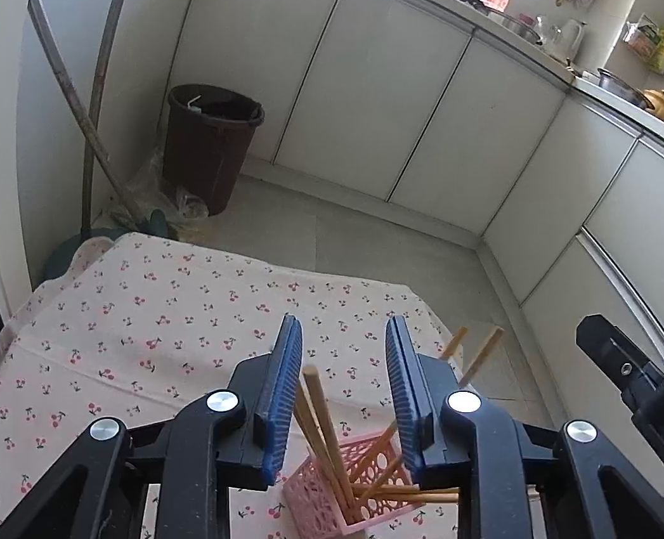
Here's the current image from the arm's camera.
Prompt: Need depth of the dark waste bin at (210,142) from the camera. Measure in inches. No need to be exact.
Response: About 34 in

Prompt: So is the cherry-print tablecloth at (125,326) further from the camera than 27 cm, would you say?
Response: Yep

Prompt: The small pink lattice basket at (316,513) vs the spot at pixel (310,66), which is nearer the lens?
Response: The small pink lattice basket at (316,513)

